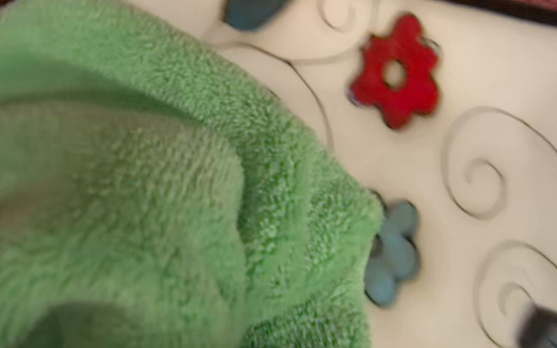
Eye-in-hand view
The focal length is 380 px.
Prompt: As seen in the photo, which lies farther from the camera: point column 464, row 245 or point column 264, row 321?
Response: point column 464, row 245

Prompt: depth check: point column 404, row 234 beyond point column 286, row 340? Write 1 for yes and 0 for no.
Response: 1

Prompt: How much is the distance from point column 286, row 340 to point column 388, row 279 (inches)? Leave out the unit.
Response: 2.1

